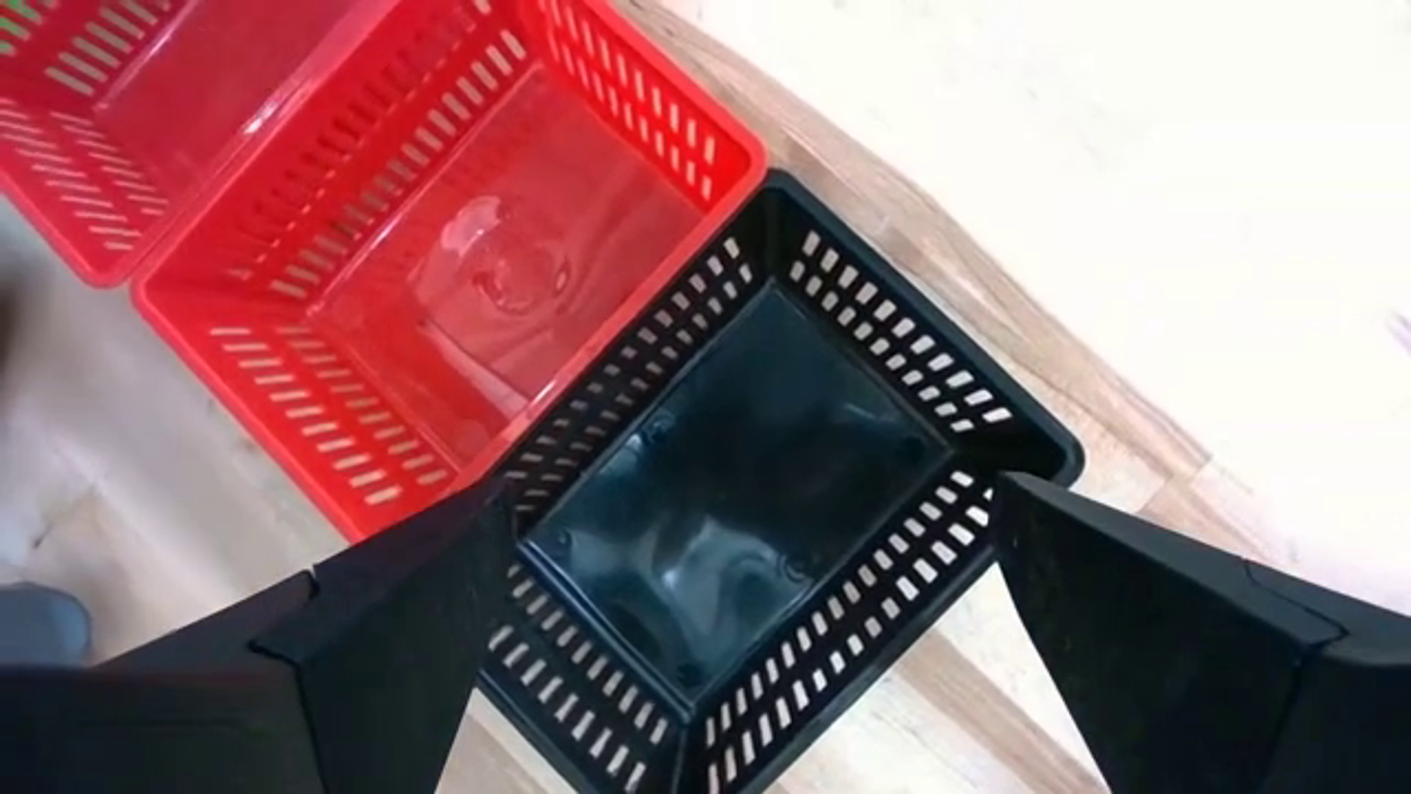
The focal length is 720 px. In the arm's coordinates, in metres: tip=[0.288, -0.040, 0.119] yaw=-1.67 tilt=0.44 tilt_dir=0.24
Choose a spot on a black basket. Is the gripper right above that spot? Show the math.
Black basket: at (761, 475)
Spot straight below the gripper: (792, 471)
Error right in the picture: about -0.010 m
Error up in the picture: about -0.001 m
Picture right, in the arm's axes = (cos(yaw), sin(yaw)) = (cos(-1.67), sin(-1.67)) = (-0.099, -0.995)
Picture up, in the arm's axes = (-sin(yaw), cos(yaw)) = (0.995, -0.099)
Move = error right * picture right + error up * picture up = -0.010 * (-0.099, -0.995) + (-0.001) * (0.995, -0.099) = (0.000, 0.010) m
Goal = tip + move = (0.288, -0.040) + (0.000, 0.010) = (0.288, -0.030) m
Length of the move = sqrt(0.000^2 + 0.010^2) = 0.010 m
Lined up (within 0.02 m)? 0.010 < 0.02, so yes
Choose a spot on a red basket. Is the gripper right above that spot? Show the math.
Red basket: at (475, 265)
Spot straight below the gripper: (792, 471)
Error right in the picture: about -0.108 m
Error up in the picture: about 0.070 m
Picture right, in the arm's axes = (cos(yaw), sin(yaw)) = (cos(-1.67), sin(-1.67)) = (-0.099, -0.995)
Picture up, in the arm's axes = (-sin(yaw), cos(yaw)) = (0.995, -0.099)
Move = error right * picture right + error up * picture up = -0.108 * (-0.099, -0.995) + 0.070 * (0.995, -0.099) = (0.080, 0.101) m
Goal = tip + move = (0.288, -0.040) + (0.080, 0.101) = (0.368, 0.061) m
Length of the move = sqrt(0.080^2 + 0.101^2) = 0.129 m
Lined up (within 0.02 m)? 0.129 >= 0.02, so no
